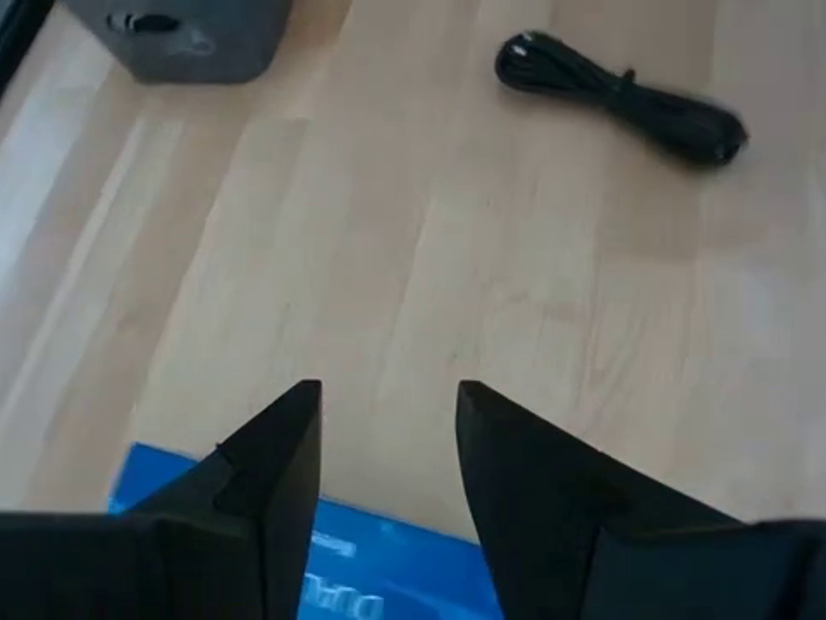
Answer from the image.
> How far is it, along the gripper's heading, from the fingertips to the blue box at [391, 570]?
A) 0.12 m B) 0.06 m
B
> Move the jaws to point at the blue box: how far each way?
A) right by 0.01 m; up by 0.10 m B) right by 0.01 m; down by 0.10 m
B
> If the gripper were to line up with the grey bin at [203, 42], would it shift left or right?
A) right B) left
B
